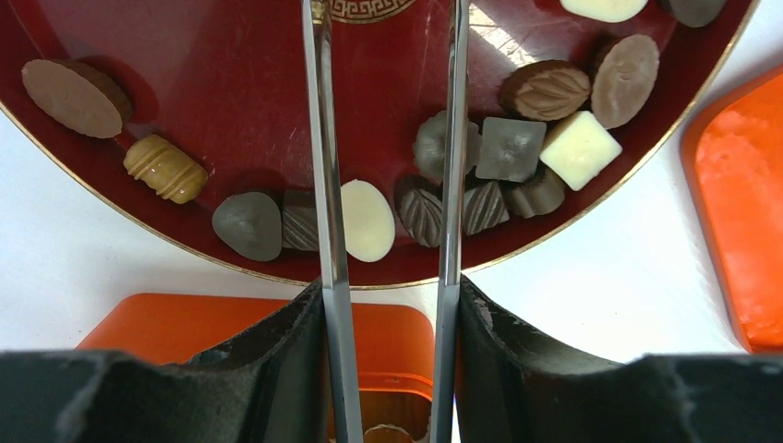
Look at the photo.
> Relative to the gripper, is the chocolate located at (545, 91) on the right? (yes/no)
yes
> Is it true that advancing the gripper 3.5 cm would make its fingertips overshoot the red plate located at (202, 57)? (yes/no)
no
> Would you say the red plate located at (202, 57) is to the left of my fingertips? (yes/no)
yes
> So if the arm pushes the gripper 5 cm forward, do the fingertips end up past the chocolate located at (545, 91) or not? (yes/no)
no
